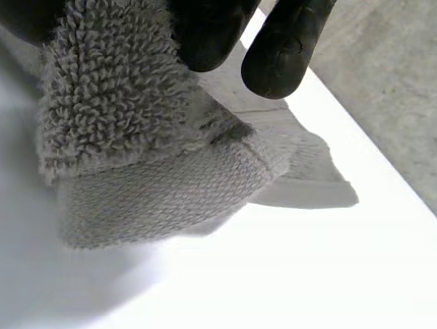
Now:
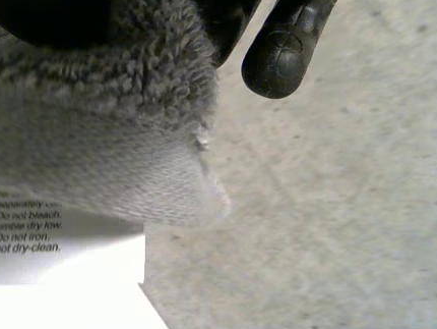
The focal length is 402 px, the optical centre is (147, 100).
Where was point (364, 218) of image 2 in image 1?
out of view
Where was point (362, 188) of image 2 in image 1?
out of view
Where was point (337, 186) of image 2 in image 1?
out of view
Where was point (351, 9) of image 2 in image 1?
out of view
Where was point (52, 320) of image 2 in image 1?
out of view
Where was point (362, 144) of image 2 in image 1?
out of view
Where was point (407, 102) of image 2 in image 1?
out of view
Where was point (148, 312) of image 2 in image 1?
out of view
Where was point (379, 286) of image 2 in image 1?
out of view
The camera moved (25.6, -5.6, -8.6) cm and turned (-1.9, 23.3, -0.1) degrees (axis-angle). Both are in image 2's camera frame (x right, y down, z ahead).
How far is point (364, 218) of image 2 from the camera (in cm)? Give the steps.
Same point in image 1: out of view, so can't triangulate
Depth: about 59.2 cm
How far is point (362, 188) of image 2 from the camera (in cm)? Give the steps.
Same point in image 1: out of view, so can't triangulate
Depth: about 59.1 cm
